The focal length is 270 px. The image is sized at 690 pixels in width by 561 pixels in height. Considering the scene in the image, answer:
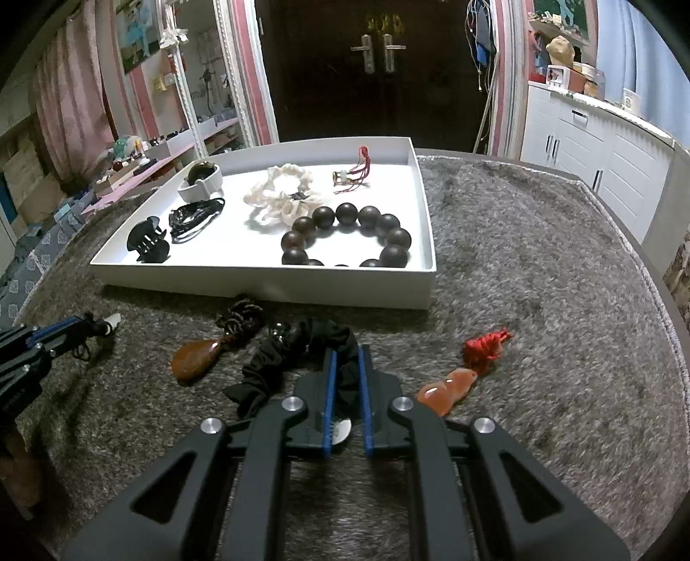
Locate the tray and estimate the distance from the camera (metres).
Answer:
[268, 283], 0.154 metres

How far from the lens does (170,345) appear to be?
152mm

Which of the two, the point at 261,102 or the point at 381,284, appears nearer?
the point at 381,284

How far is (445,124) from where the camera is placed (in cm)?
139.4

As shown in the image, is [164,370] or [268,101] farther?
[268,101]

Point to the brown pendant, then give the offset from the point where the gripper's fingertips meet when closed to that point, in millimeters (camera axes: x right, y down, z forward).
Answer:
(194, 358), offset (-91, 8, 6)

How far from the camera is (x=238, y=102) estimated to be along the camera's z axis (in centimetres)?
114.0

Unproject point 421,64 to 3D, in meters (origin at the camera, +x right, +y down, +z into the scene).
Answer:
(0.452, -1.305, 1.132)

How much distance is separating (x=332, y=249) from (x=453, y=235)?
98 mm

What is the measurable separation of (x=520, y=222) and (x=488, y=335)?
0.158 meters

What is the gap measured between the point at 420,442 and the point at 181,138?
177.1 centimetres

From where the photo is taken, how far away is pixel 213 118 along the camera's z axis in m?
1.444

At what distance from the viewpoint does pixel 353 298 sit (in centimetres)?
15.4

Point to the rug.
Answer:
(538, 258)

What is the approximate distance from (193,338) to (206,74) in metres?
1.934

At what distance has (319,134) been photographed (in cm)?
158.5

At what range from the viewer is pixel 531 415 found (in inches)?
3.90

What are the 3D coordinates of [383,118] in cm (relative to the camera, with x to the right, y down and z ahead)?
(23.9, -105.4, 144.4)

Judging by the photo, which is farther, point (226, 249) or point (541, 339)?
point (226, 249)

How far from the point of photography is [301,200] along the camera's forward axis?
8.78 inches
